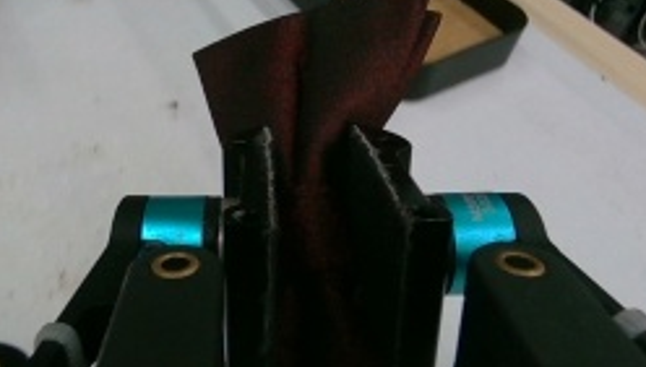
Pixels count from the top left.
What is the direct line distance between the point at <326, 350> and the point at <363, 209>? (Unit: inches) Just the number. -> 1.0
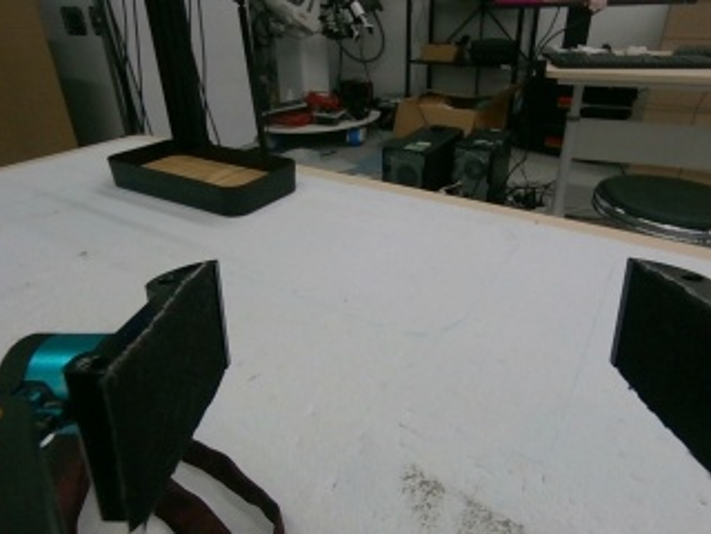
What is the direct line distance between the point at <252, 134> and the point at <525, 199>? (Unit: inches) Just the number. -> 66.1
